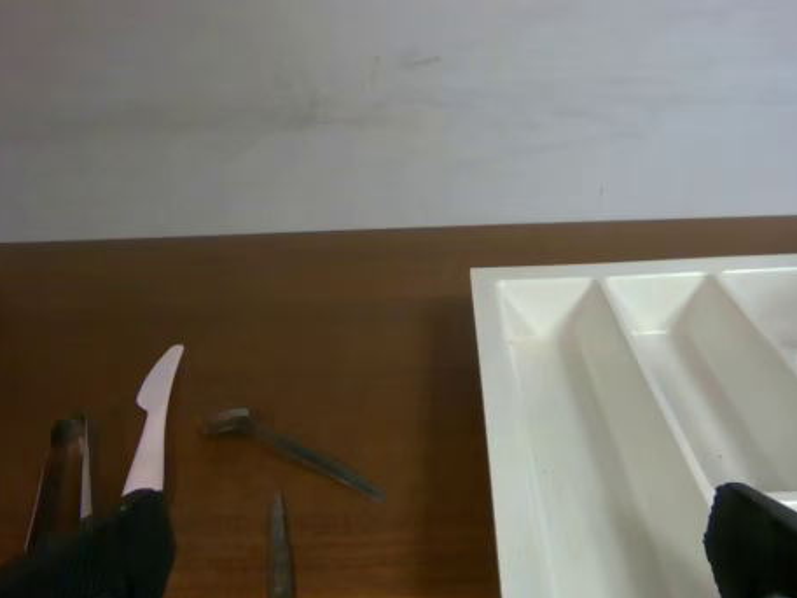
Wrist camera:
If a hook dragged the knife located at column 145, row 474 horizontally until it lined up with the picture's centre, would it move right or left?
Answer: Right
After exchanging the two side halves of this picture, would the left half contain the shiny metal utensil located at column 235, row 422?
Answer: No
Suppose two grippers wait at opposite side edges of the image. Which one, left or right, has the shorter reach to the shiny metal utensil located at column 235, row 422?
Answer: Left
